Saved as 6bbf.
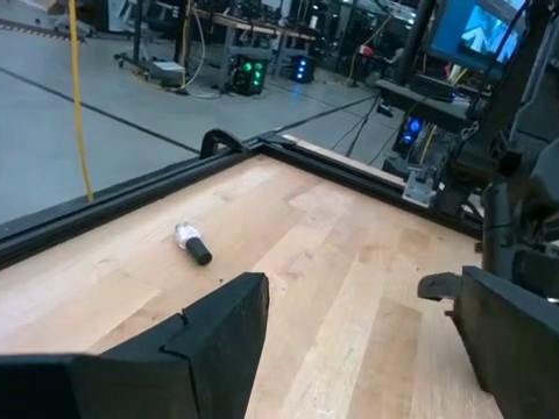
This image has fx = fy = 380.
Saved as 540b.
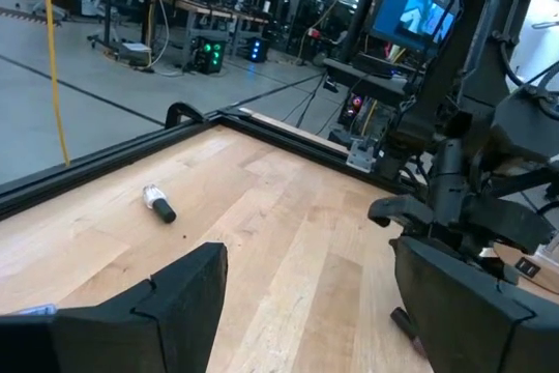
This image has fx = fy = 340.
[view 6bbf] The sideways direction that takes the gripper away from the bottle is right.
